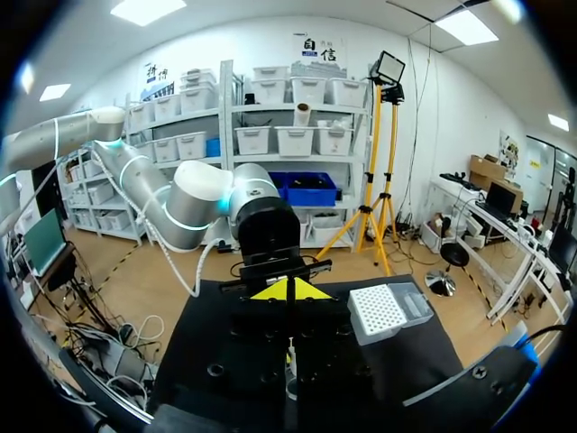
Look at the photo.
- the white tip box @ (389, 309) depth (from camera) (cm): 34.2
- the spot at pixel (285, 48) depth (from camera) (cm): 146.9
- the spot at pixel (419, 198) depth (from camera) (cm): 216.0
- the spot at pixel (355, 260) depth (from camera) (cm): 178.4
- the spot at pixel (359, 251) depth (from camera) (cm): 189.3
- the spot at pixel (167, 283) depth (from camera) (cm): 136.5
